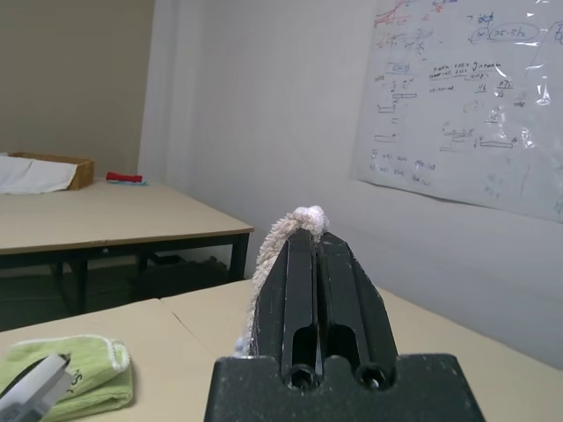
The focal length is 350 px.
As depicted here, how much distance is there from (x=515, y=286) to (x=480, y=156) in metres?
0.452

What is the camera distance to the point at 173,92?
2.464 meters

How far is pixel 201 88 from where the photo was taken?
2382 millimetres

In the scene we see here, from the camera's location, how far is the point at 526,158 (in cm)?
110.4

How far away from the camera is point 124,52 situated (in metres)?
2.234

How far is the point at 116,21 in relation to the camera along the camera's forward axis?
215.4 centimetres

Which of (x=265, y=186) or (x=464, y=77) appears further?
(x=265, y=186)

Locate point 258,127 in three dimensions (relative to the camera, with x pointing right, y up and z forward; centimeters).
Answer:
(-10.9, 49.2, 201.0)

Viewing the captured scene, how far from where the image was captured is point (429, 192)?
1.326m

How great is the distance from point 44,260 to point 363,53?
144.0 centimetres

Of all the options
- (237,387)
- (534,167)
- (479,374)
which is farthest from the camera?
(534,167)

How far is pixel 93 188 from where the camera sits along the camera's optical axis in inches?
70.27

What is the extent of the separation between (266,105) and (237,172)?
1.481ft

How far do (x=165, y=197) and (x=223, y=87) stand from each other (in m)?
0.851

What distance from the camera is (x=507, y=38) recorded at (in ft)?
3.702

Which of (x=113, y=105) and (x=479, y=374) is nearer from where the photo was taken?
(x=479, y=374)

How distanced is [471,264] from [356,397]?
136.0 centimetres

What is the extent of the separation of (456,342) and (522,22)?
1.024 meters

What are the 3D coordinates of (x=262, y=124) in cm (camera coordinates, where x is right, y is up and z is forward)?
(-8.2, 50.4, 197.9)

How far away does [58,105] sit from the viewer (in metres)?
2.059

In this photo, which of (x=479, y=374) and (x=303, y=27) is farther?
(x=303, y=27)

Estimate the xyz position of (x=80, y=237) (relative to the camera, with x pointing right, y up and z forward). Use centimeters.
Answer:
(-61.5, -7.8, 107.8)

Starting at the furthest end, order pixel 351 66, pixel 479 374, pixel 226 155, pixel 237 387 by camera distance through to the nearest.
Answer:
1. pixel 226 155
2. pixel 351 66
3. pixel 479 374
4. pixel 237 387
